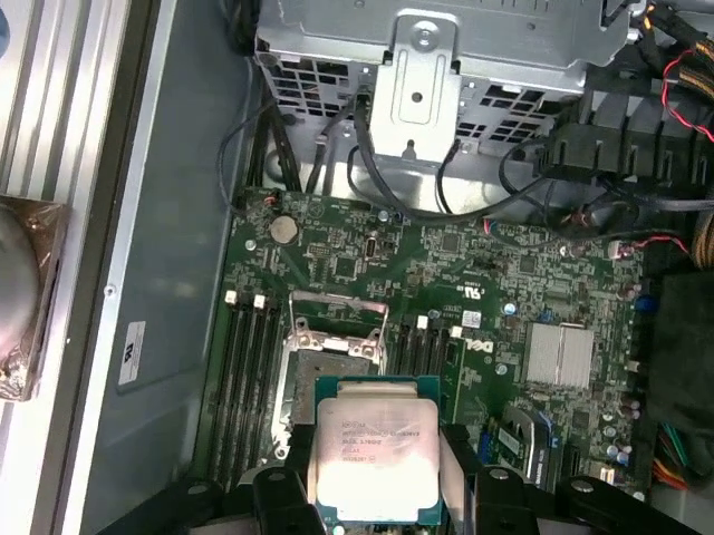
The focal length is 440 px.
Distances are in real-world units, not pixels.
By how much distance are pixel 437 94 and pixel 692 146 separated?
15.1cm

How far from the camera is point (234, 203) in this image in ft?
1.068

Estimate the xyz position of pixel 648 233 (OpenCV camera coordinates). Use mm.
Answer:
(215, -29, 320)

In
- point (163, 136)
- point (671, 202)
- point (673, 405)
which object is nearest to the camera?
point (163, 136)

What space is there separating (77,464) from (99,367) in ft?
0.127

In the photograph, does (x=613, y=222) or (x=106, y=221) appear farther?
(x=613, y=222)

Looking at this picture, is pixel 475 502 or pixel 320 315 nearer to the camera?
pixel 475 502

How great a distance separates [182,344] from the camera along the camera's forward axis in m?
0.277

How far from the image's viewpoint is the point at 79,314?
177 millimetres

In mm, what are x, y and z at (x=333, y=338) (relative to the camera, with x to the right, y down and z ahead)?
(-15, 47, 316)

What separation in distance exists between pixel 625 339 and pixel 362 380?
0.814 ft

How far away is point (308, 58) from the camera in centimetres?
26.0

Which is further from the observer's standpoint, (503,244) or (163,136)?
(503,244)

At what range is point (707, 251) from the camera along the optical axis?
27.1 centimetres

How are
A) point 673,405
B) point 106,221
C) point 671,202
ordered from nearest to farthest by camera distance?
point 106,221, point 671,202, point 673,405

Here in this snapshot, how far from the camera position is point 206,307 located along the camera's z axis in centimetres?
31.1

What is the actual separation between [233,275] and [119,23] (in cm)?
23.6

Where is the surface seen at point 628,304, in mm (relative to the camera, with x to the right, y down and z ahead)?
(200, 24, 320)

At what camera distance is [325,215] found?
329mm

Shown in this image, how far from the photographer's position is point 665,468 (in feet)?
0.954

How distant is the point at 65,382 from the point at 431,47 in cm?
24.8

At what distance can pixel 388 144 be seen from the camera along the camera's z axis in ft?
0.817

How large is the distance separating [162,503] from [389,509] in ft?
0.257
